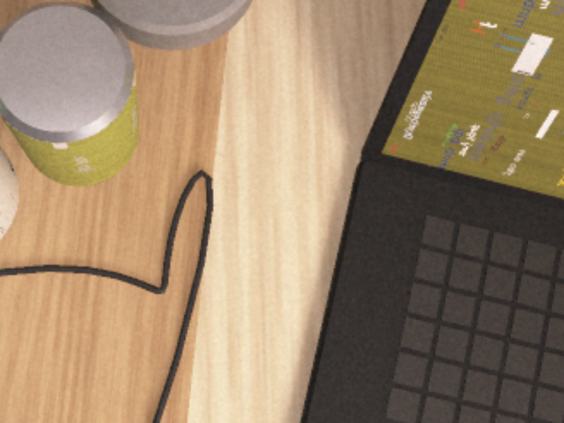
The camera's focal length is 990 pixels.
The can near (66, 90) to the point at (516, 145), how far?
~23.9 cm

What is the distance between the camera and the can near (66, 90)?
Its depth is about 43.0 cm.

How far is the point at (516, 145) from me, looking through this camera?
53.0 cm from the camera.

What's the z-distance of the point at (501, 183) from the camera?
Estimated at 55.5 cm.

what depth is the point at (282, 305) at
Around 55.1 cm.

